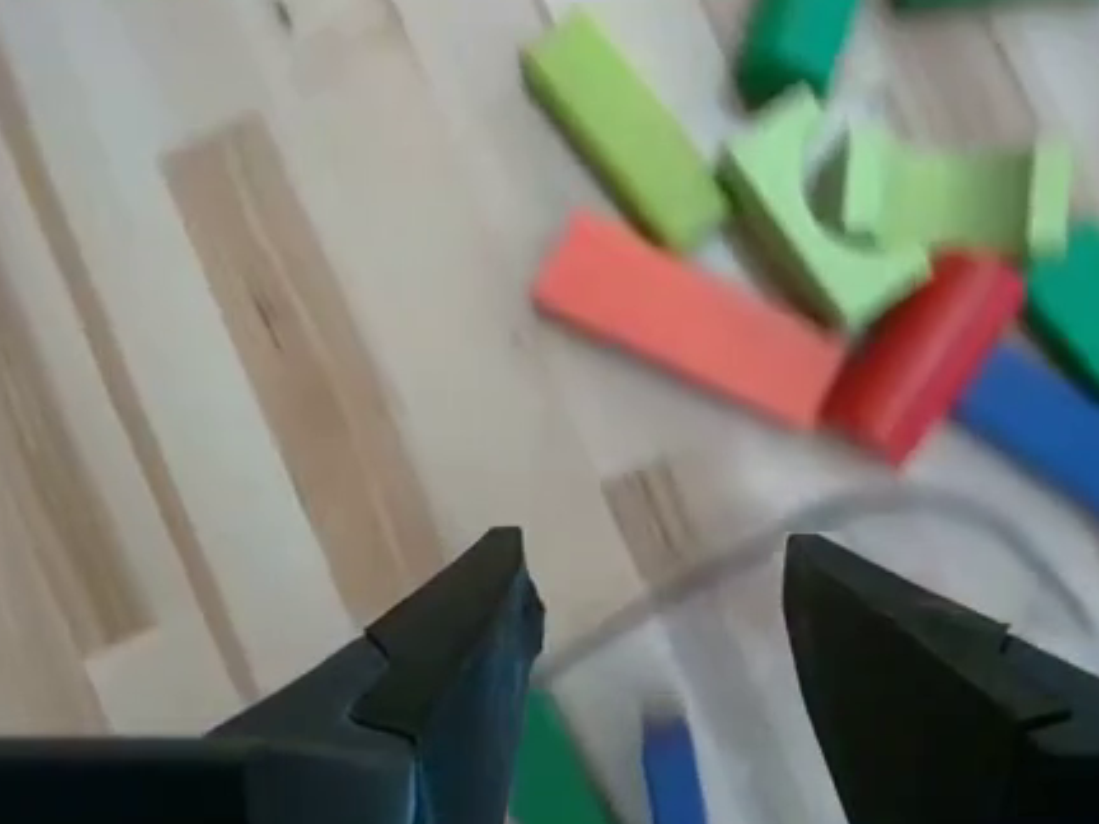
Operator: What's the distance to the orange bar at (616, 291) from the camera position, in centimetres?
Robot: 24.0 centimetres
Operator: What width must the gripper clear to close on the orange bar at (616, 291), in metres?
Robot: 0.029 metres
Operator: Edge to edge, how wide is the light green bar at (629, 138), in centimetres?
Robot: 2.7 centimetres
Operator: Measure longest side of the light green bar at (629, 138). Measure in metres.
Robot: 0.075 metres
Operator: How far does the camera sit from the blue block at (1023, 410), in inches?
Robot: 9.3 inches
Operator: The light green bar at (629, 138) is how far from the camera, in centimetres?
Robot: 24.0 centimetres
